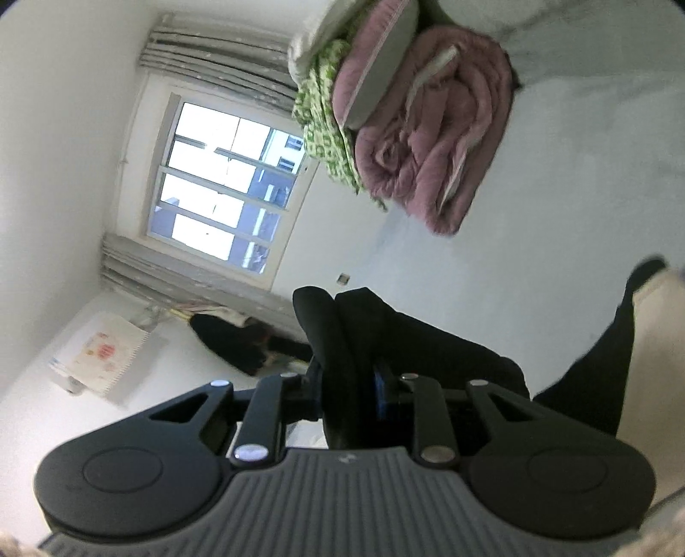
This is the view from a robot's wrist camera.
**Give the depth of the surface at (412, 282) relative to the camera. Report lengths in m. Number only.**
0.851

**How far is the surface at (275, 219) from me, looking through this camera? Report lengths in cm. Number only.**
252.6

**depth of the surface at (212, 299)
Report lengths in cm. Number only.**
257.0

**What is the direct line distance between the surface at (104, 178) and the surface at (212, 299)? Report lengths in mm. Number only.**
1428

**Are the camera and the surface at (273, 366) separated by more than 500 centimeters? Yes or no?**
No

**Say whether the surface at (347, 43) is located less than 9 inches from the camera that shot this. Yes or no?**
No

